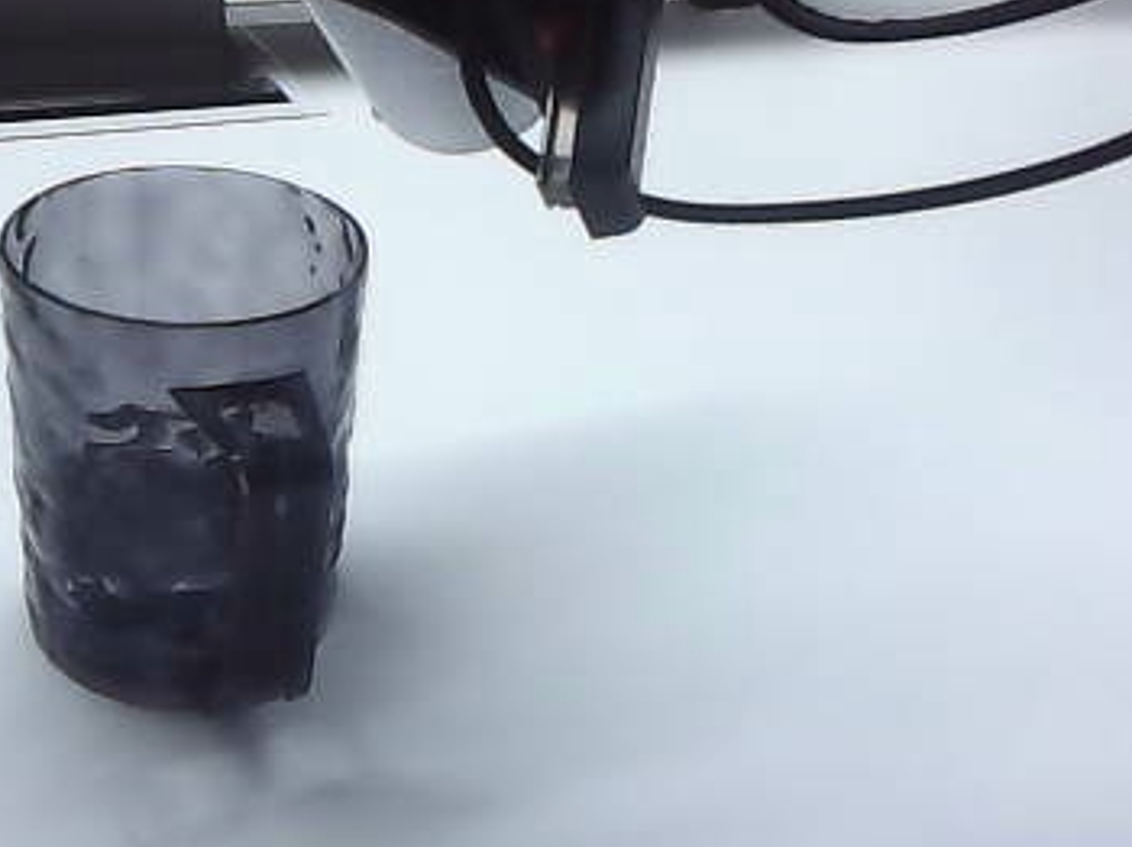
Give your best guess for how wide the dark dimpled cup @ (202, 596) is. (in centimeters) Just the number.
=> 6.8
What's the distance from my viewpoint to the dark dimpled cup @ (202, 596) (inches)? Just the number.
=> 12.1
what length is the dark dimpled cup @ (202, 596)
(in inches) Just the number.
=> 4.7
